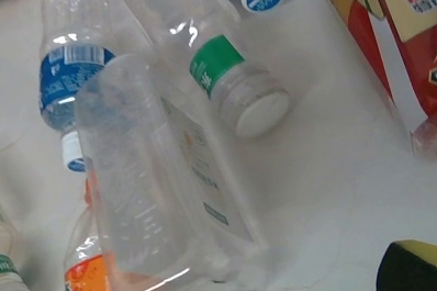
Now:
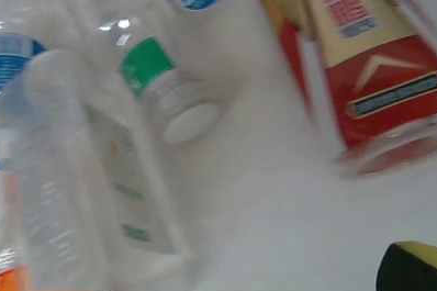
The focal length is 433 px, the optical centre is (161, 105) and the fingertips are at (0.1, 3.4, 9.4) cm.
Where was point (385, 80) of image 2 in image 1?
out of view
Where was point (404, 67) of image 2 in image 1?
out of view
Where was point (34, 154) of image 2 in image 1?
[115, 142]
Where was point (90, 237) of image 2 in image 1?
[173, 212]
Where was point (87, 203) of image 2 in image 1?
[168, 182]
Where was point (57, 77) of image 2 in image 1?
[133, 73]
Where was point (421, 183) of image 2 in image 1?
out of view
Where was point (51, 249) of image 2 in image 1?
[136, 224]
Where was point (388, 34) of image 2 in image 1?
out of view
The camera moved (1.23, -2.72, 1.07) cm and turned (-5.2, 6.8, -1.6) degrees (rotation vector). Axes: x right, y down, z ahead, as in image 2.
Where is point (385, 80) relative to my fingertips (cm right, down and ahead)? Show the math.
In image 1: out of view, so can't triangulate
Estimated depth ~ 17.9 cm
Right of the camera = (x - centre x) * depth / focal length = (385 - 161) * 17.9 / 433 = 9.3 cm
Down from the camera = (y - centre y) * depth / focal length = (80 - 105) * 17.9 / 433 = -1.0 cm
Offset = (right, down, depth) - fingertips = (9.3, -1.0, 17.9) - (0.1, 3.4, 9.4) = (9.2, -4.4, 8.5) cm
Would the fingertips close on that exact spot? no
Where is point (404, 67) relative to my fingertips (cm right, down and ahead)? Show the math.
In image 1: out of view, so can't triangulate
Estimated depth ~ 17.7 cm
Right of the camera = (x - centre x) * depth / focal length = (404 - 161) * 17.7 / 433 = 9.9 cm
Down from the camera = (y - centre y) * depth / focal length = (67 - 105) * 17.7 / 433 = -1.6 cm
Offset = (right, down, depth) - fingertips = (9.9, -1.6, 17.7) - (0.1, 3.4, 9.4) = (9.8, -5.0, 8.3) cm
Would the fingertips close on that exact spot? no
